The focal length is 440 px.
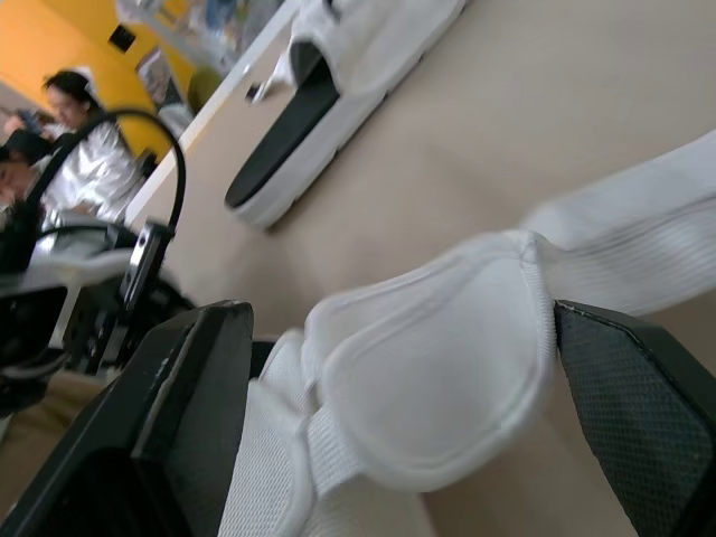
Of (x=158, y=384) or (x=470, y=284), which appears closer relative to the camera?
(x=158, y=384)

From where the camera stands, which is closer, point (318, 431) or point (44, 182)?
point (318, 431)

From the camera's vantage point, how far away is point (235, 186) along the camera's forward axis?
1.085 ft

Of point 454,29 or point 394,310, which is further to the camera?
point 454,29

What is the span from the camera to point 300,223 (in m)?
0.30

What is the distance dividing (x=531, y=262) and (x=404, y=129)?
191 mm

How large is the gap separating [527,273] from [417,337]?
3.1 cm

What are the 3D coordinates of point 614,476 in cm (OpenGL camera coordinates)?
(4.5, -3.6, -7.5)

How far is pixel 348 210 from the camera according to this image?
264 millimetres

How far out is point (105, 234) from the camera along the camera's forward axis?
24.2 cm

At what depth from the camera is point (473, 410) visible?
0.320ft

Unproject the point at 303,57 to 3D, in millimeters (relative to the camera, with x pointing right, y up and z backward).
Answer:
(-39, 153, -318)

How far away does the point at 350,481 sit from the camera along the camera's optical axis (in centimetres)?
10.1

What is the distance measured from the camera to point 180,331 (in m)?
0.07

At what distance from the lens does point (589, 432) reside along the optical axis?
0.08 meters

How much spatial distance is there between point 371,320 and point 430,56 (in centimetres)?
23.1

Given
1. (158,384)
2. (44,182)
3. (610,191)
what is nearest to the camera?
(158,384)

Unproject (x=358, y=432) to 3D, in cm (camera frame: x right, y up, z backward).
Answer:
(0.0, -3.6, -9.7)

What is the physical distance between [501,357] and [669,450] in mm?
41

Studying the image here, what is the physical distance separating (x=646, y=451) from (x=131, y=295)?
213 mm

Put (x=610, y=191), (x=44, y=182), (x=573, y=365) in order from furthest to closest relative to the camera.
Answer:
1. (x=44, y=182)
2. (x=610, y=191)
3. (x=573, y=365)

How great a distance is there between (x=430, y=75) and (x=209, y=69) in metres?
0.67

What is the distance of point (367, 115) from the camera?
0.30 meters
